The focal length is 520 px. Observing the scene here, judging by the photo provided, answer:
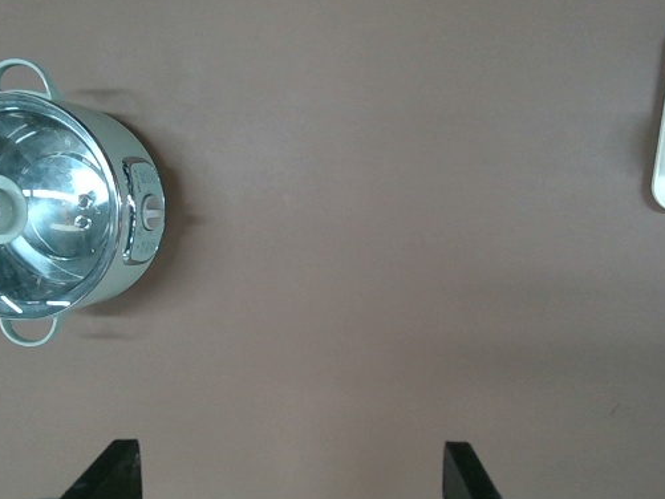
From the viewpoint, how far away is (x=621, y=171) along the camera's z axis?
0.62 m

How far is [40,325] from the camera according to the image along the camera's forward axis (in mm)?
688

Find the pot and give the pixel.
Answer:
(28,203)

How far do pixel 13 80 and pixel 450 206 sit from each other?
1.908ft

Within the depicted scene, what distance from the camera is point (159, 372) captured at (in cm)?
68.6

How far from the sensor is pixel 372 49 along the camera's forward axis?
63.2cm

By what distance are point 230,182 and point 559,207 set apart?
0.41m

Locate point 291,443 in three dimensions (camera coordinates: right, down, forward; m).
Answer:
(-0.056, 0.263, 0.683)

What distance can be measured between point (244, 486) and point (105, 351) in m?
0.27

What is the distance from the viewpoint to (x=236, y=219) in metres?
0.66

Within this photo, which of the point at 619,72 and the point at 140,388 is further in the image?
the point at 140,388

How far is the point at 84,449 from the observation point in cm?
70.4

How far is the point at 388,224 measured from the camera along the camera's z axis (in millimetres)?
649

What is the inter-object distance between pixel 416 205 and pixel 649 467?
0.46 metres

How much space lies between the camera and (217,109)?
0.65 meters

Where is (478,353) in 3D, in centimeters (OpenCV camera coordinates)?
(18.6, 13.4, 65.5)

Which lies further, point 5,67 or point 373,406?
point 373,406
